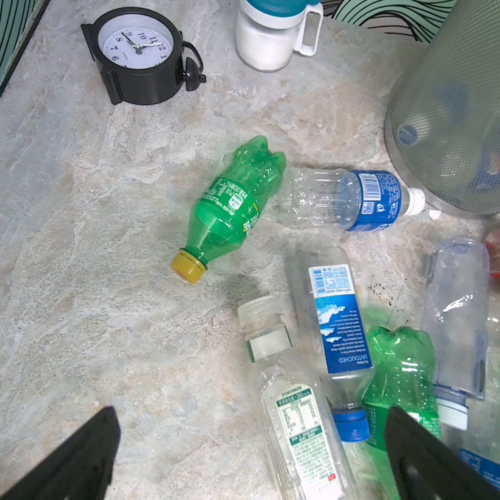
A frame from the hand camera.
If someone looked at this image through the back of the sheet, on which side of the black clock would they see the green plastic bottle near x=225, y=212, right or left? Left
In a per-half count of items, which half's total, right or left, does the black clock add to? Left
Suppose you tipped the photo onto its side so its top edge faced right. Which of the black clock or the green plastic bottle near x=225, y=212 would sit nearer the left edge? The green plastic bottle
If you convert top-origin pixel y to y-up coordinates using y' = height - y, which has the smaller y', the green plastic bottle near x=225, y=212 or the black clock? The green plastic bottle
